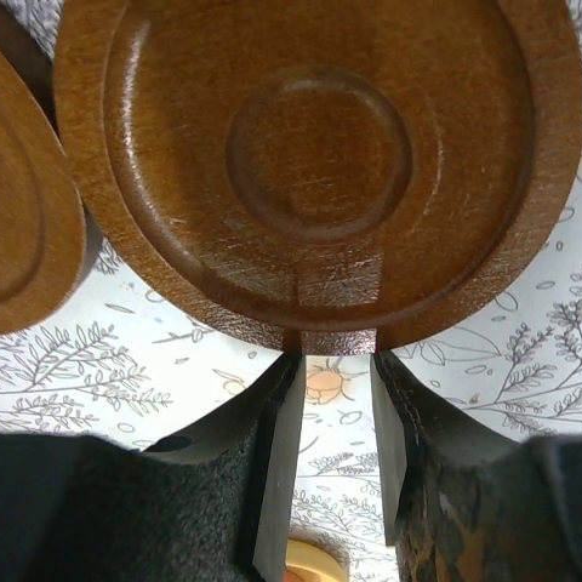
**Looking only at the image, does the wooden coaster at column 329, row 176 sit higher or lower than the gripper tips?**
Higher.

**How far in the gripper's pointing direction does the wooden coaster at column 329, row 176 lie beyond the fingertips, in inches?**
0.3 inches.

